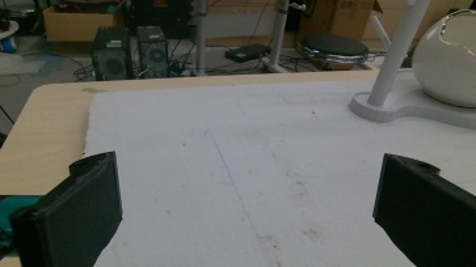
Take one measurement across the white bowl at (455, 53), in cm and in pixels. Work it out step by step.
Actual size ≈ 12.2 cm
Opposite edges: (454, 13), (454, 104)
Apparent size = 104 − 13 = 91 px
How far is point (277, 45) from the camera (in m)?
2.037
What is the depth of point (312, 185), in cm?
26.2
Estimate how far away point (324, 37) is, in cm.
136.6
